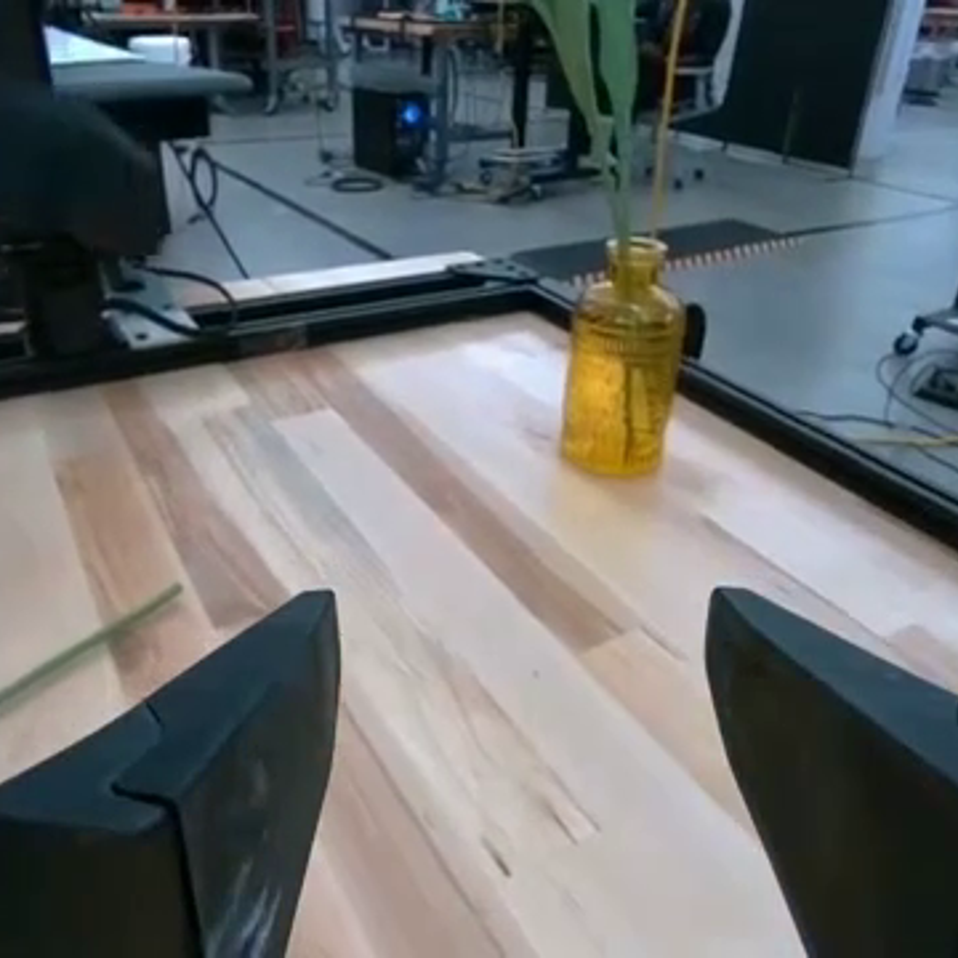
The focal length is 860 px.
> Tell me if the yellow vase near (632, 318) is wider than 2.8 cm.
yes
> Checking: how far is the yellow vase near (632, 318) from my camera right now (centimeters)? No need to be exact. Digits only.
47
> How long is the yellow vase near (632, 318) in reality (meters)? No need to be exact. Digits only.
0.14
